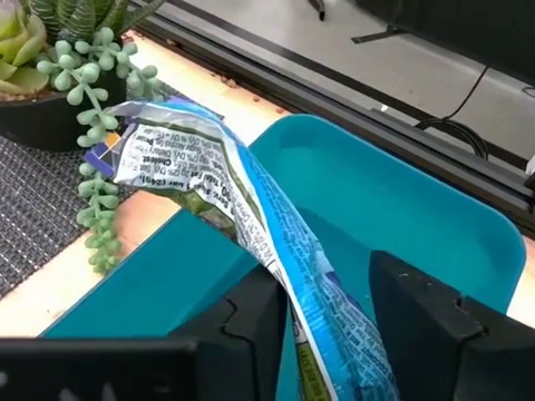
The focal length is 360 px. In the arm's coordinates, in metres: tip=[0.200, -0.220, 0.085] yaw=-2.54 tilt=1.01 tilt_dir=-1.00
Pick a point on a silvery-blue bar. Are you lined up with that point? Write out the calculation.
Silvery-blue bar: at (237, 212)
Going straight down, the gripper lands at: (307, 347)
Offset right in the picture ~ -0.026 m
Offset up in the picture ~ 0.002 m
Picture right, in the arm's axes = (cos(yaw), sin(yaw)) = (cos(-2.54), sin(-2.54)) = (-0.824, -0.566)
Picture up, in the arm's axes = (-sin(yaw), cos(yaw)) = (0.566, -0.824)
Move = offset right * picture right + offset up * picture up = -0.026 * (-0.824, -0.566) + 0.002 * (0.566, -0.824) = (0.023, 0.013) m
New position = tip + move = (0.200, -0.220) + (0.023, 0.013) = (0.223, -0.207) m
Distance to move = sqrt(0.023**2 + 0.013**2) = 0.026 m
Lined up (within 0.02 m)? 0.026 >= 0.02, so no
